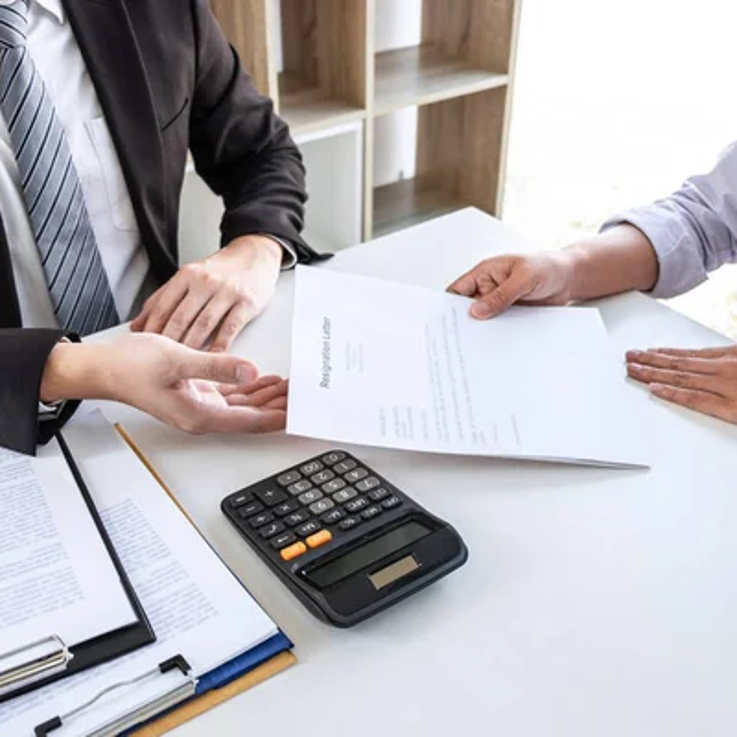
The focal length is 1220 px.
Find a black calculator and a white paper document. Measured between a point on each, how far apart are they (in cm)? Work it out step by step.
Black calculator: pixel (343, 537), depth: about 80.0 cm
White paper document: pixel (457, 374), depth: about 95.4 cm
Gap across the image: about 13.9 cm
Depth gap = 95.4 - 80.0 = 15.4 cm
Distance = sqrt(gap across the image^2 + depth gap^2) = sqrt(13.9^2 + 15.4^2) = 20.7 cm
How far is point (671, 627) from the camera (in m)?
0.761
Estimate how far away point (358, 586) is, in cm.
76.9
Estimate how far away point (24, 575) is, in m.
0.766
